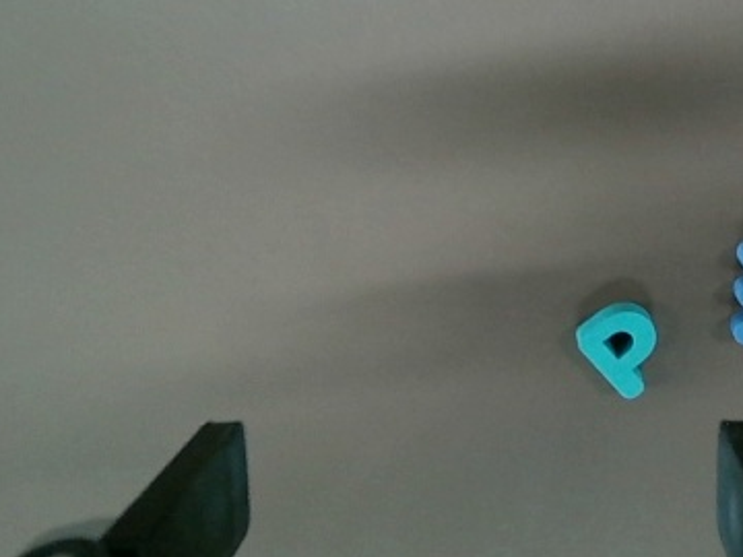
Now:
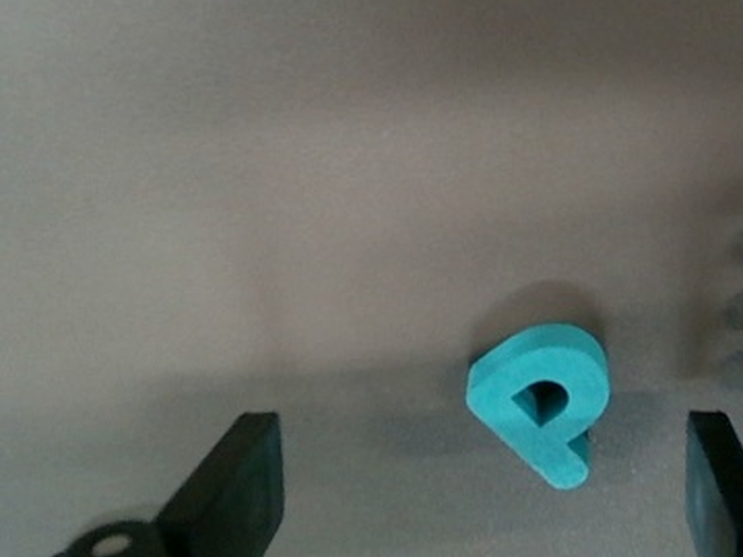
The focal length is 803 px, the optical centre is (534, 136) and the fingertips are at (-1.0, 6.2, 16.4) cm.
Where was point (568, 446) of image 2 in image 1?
[633, 371]
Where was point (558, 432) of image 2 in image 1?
[627, 362]
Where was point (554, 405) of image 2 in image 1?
[625, 346]
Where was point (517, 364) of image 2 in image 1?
[605, 322]
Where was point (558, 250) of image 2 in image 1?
[628, 260]
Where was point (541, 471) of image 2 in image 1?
[617, 387]
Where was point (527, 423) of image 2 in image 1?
[610, 357]
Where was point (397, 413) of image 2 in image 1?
[536, 353]
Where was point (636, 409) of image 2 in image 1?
[671, 349]
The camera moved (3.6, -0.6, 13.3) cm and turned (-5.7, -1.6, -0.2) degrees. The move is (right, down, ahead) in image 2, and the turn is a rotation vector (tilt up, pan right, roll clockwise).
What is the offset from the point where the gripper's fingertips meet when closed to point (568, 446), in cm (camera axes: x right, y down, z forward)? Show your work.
In image 1: (633, 371)
Lens distortion: small
With the camera's turn undone = (633, 371) rotated by (5.7, 1.6, 0.2) degrees = (653, 288)
Parallax in y = 288 - 446 = -158 px
Pixels from centre = 288 - 136 = 152 px
Depth = (focal length * move down - pixels from centre * move ahead) / parallax = (803 * (-0.6) - 152 * 13.3) / (-158) = (-481.8 - 2021.6) / (-158) = -2503.4 / (-158) = 15.8 cm
Right of the camera = (x - centre x) * depth / focal length = (568 - 534) * 15.8 / 803 = 0.7 cm
Down from the camera = (y - centre y) * depth / focal length = (446 - 136) * 15.8 / 803 = 6.1 cm
Offset = (right, down, depth) - fingertips = (0.7, 6.1, 15.8) - (-1.0, 6.2, 16.4) = (1.7, -0.1, -0.6) cm
Would the fingertips close on that exact spot? yes
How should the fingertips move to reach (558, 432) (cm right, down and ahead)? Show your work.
In image 1: (627, 362)
Lens distortion: small
With the camera's turn undone = (627, 362) rotated by (5.7, 1.6, 0.2) degrees = (647, 279)
Parallax in y = 279 - 432 = -153 px
Pixels from centre = 279 - 136 = 143 px
Depth = (focal length * move down - pixels from centre * move ahead) / parallax = (803 * (-0.6) - 143 * 13.3) / (-153) = (-481.8 - 1901.9) / (-153) = -2383.7 / (-153) = 15.6 cm
Right of the camera = (x - centre x) * depth / focal length = (558 - 534) * 15.6 / 803 = 0.5 cm
Down from the camera = (y - centre y) * depth / focal length = (432 - 136) * 15.6 / 803 = 5.8 cm
Offset = (right, down, depth) - fingertips = (0.5, 5.8, 15.6) - (-1.0, 6.2, 16.4) = (1.5, -0.4, -0.8) cm
Would the fingertips close on that exact spot? yes
